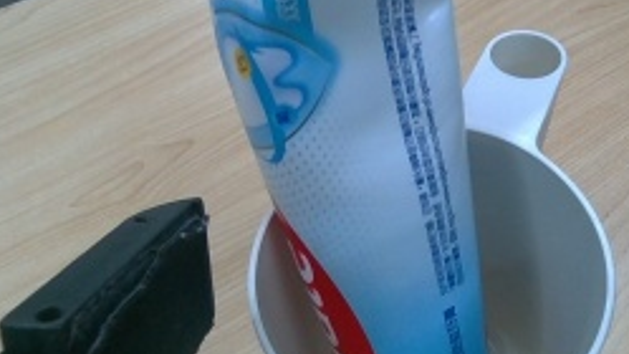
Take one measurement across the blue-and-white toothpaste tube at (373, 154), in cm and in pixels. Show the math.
True size ≈ 4.1 cm
Edge pixels: (263, 170), (463, 142)
Size in pixels = √((463 − 263)² + (170 − 142)²) = 202 px
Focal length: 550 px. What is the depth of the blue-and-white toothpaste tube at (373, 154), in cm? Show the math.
Depth = focal length × true size / size in pixels = 550 × 4.1 / 202 = 11.2 cm
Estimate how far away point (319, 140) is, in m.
0.103
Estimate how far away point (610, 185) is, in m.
0.244
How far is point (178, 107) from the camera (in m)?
0.290
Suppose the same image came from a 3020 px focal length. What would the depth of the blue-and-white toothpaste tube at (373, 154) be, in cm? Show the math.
Depth = focal length × true size / size in pixels = 3020 × 4.1 / 202 = 61.3 cm
